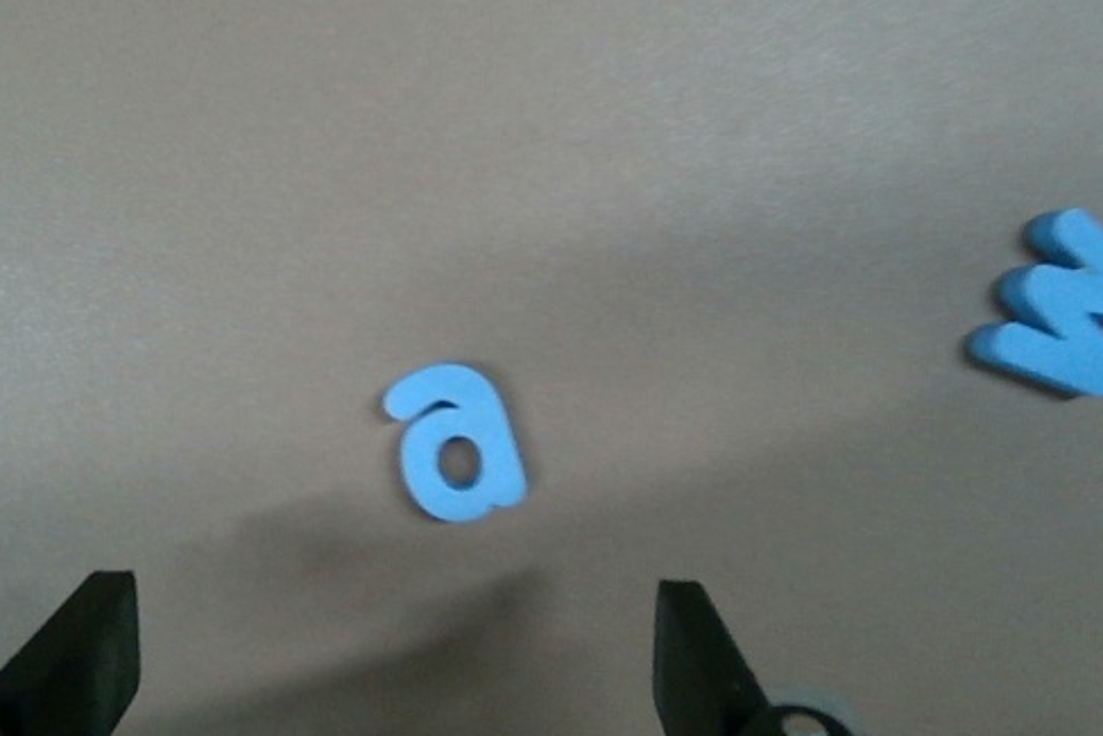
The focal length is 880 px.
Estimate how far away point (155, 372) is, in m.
0.187
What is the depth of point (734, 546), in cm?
19.5
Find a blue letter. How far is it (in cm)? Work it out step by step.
Pixel: (449, 404)
Opposite edges: (430, 368), (477, 517)
Span in the image = sqrt((477 - 430)^2 + (517 - 368)^2) = 156 px
True span ≈ 3.3 cm
Distance from the camera = focal length * true span / span in the image = 880 * 3.3 / 156 = 18.6 cm
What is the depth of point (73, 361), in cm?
18.6
